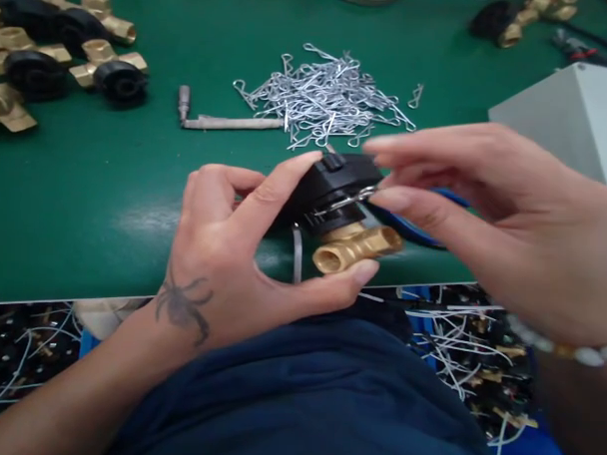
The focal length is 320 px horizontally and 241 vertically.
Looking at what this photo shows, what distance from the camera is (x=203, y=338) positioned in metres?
0.155

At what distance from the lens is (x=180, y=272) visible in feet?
0.492

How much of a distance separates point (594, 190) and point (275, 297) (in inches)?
5.03

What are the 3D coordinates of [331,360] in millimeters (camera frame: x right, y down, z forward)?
(20, 137, 271)

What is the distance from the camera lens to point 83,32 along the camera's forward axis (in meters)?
0.182

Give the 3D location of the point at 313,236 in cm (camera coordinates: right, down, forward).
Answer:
(0.4, 0.5, 17.2)

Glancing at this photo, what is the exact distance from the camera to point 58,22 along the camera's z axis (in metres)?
0.175

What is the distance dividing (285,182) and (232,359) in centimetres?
18.3

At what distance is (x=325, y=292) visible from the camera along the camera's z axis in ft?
0.488

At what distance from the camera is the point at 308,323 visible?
0.296 m

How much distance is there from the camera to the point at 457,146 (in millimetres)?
118

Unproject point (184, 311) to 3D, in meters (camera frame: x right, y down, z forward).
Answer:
(-0.058, 0.053, 0.151)

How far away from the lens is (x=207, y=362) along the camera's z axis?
0.230 m

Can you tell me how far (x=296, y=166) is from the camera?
0.493ft
